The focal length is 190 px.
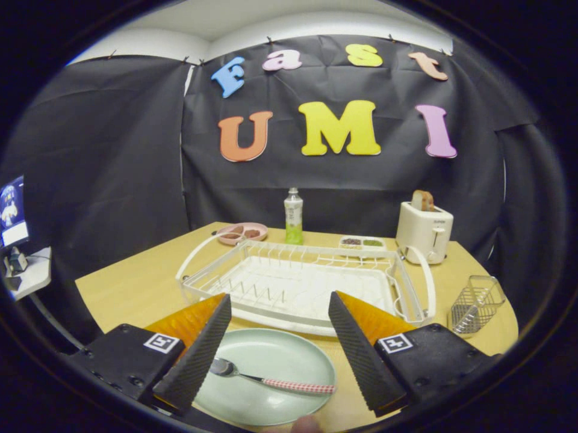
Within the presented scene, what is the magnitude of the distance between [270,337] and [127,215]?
862 mm

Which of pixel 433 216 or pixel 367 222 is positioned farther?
pixel 367 222

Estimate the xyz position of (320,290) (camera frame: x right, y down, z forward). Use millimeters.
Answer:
(64, 171, 365)

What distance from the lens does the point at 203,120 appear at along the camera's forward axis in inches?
34.26

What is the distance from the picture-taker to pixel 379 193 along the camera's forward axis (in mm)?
756

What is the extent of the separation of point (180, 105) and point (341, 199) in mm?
1072

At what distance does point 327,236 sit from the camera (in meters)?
0.777

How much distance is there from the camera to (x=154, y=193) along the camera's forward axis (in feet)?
2.600

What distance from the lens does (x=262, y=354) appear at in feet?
0.636

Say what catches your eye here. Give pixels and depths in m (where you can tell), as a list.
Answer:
- plate (262, 390)
- tabletop (133, 288): 0.311 m
- empty rack (301, 282): 0.395 m
- wire basket (475, 304)

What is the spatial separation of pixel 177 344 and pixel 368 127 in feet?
3.018

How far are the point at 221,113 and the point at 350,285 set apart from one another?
1.070 m

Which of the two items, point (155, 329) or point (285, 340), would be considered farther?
point (285, 340)

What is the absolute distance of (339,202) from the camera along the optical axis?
2.666 ft

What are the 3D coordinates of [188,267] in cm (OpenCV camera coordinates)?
(-27.3, 15.7, 45.8)

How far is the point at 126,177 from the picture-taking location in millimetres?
629

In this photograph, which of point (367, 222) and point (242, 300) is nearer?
point (242, 300)

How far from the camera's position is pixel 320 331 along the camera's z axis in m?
0.231
